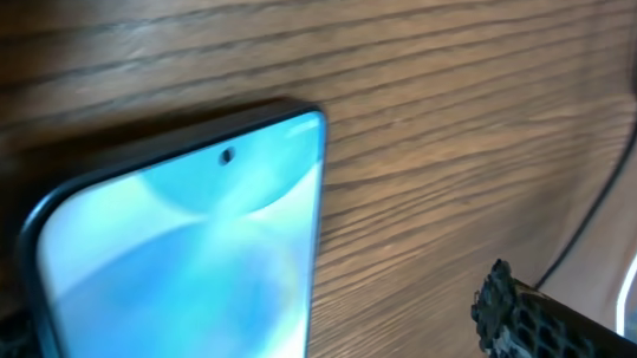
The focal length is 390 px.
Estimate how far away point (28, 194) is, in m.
0.079
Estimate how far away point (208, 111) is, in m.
0.094
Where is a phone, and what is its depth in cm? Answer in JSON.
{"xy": [169, 241], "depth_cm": 8.3}
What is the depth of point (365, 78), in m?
0.119
